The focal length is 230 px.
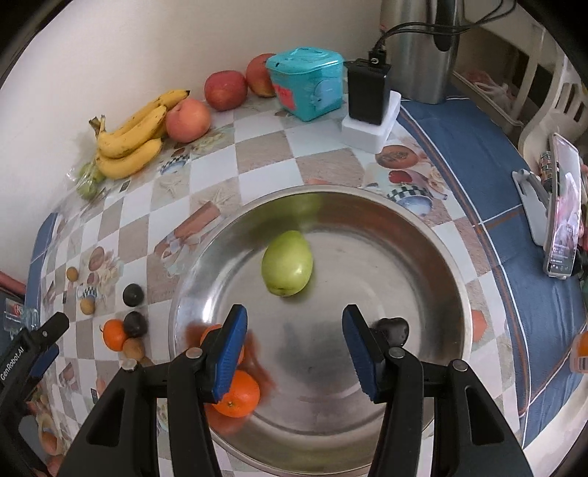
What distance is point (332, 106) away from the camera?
0.25m

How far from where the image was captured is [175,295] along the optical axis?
16.7 centimetres

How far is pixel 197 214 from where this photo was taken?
232mm

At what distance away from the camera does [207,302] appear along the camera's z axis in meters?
0.18

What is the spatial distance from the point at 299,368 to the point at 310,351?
0.054ft

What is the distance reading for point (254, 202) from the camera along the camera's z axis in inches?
7.25

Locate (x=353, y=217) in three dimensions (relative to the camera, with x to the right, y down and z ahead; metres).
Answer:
(0.051, -0.029, 0.183)

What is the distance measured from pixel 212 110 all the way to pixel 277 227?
287 mm

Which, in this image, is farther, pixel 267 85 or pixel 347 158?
pixel 267 85

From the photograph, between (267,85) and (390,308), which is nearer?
(390,308)

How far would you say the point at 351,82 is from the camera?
16.3 centimetres

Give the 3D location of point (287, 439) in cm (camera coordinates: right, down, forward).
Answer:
(-0.4, 14.9, 13.4)

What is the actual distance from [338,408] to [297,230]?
0.508ft

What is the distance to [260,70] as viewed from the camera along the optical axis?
0.26 meters

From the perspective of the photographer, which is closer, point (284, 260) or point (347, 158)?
point (284, 260)

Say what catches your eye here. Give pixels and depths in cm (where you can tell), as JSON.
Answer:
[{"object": "phone", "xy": [562, 205]}, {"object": "teal box", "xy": [307, 82], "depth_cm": 20.3}, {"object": "black adapter", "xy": [369, 91], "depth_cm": 16.5}, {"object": "dark fruit", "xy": [393, 330], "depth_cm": 14.1}, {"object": "green fruit", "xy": [287, 262], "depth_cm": 15.8}, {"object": "steel bowl", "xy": [404, 244], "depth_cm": 16.6}]

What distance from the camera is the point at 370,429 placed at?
126mm

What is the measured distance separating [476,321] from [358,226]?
0.458 feet
